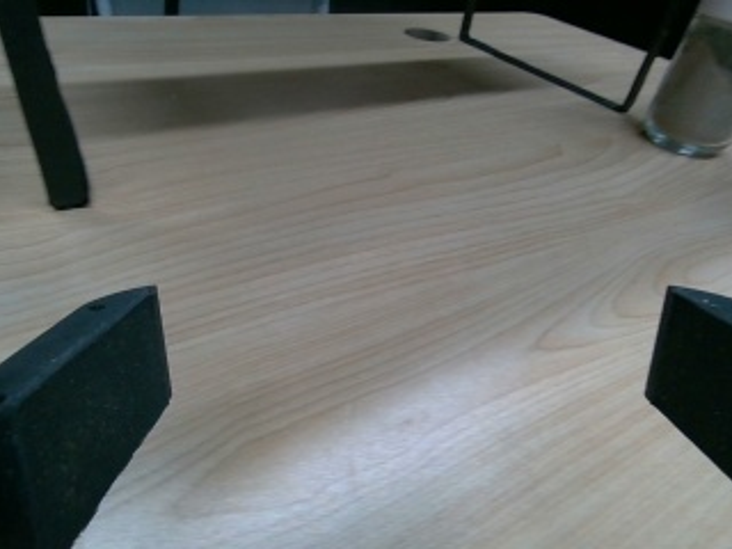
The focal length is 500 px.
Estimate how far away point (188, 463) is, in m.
0.134
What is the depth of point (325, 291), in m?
0.197
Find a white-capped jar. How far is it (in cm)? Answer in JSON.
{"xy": [712, 78], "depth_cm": 34.5}
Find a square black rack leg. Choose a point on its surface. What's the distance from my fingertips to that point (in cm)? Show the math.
Where the fingertips would meet: at (398, 308), depth ~ 11.4 cm
Square black rack leg: at (44, 113), depth ~ 19.8 cm
Ahead = object depth - fingertip depth = 19.8 - 11.4 = 8.4 cm
Right of the fingertips ~ -13.5 cm
Down from the fingertips ~ -7.3 cm
Distance = sqrt(ahead**2 + right**2 + down**2) = sqrt(8.4**2 + (-13.5)**2 + (-7.3)**2) = 17.5 cm
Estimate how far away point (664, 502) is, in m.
0.143
